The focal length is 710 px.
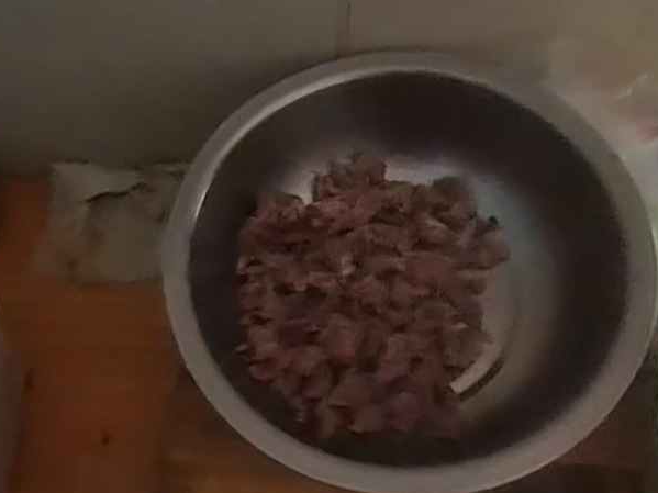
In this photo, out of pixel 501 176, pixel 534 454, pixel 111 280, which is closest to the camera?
pixel 534 454

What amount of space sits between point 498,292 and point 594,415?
16.6 cm

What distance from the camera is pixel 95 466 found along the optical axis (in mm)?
643

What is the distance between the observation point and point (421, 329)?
58.4cm

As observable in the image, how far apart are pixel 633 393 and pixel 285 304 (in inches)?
11.58

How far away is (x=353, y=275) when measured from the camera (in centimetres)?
59.6

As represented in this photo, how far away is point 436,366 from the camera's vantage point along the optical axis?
0.57 meters

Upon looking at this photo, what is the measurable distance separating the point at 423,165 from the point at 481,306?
0.14m

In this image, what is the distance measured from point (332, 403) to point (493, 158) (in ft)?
0.86

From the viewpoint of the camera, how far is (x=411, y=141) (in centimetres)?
65.3

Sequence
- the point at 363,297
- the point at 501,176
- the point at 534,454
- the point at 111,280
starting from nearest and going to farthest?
the point at 534,454, the point at 363,297, the point at 501,176, the point at 111,280

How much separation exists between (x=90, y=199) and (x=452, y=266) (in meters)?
0.39

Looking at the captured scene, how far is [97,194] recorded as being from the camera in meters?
0.75

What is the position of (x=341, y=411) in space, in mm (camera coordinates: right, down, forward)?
(9, 131, 567)

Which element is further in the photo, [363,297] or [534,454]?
[363,297]

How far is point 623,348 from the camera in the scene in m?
0.50

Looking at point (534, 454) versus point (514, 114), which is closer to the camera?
point (534, 454)

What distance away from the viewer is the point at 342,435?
0.56 m

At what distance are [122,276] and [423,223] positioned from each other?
0.32 meters

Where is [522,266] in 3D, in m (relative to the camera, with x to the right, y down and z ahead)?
(0.167, 0.017, 0.631)

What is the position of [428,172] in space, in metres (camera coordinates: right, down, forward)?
(0.091, -0.068, 0.660)

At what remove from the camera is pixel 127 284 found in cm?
72.7
